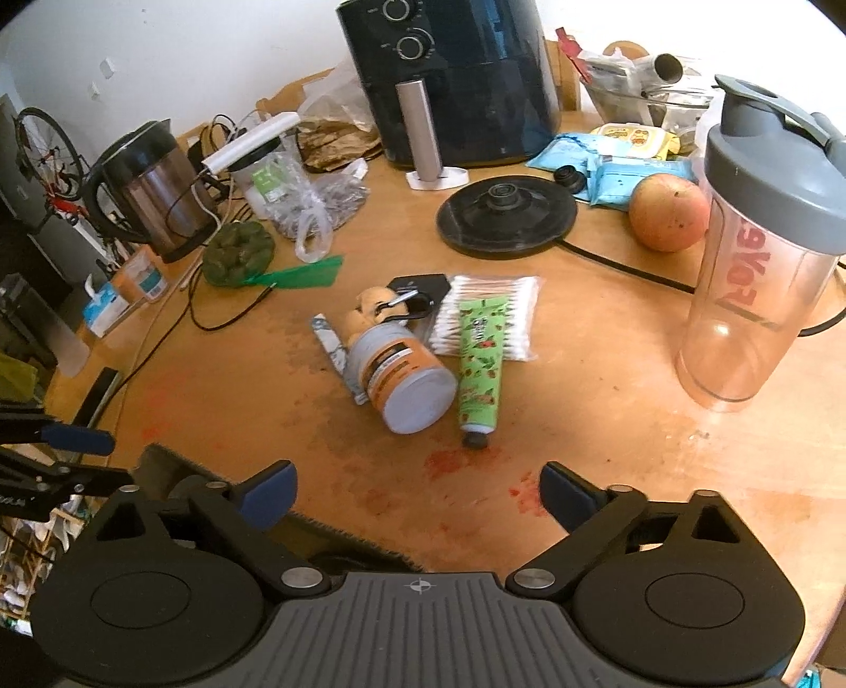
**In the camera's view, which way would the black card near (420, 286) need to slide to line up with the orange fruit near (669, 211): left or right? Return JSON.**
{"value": "right"}

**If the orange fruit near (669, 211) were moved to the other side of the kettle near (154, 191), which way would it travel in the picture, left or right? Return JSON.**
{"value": "left"}

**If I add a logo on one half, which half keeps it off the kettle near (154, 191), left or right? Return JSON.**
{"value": "right"}

